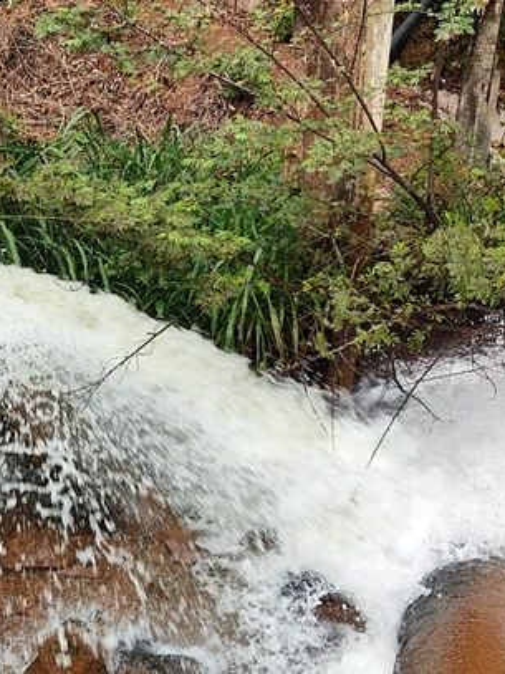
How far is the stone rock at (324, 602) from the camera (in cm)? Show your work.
Edge pixels: (288, 576), (365, 630)
Actual size ≈ 32.8 cm
Size in pixels = √((365 − 288)² + (630 − 576)²) = 94 px
Focal length ≈ 820 px
Depth = focal length × actual size ÷ size in pixels = 820 × 32.8 ÷ 94 = 286.1 cm
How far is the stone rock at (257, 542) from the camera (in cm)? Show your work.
Edge pixels: (239, 543), (278, 542)
Actual size ≈ 14.4 cm
Size in pixels = √((278 − 239)² + (543 − 542)²) = 39 px
Depth = focal length × actual size ÷ size in pixels = 820 × 14.4 ÷ 39 = 302.8 cm
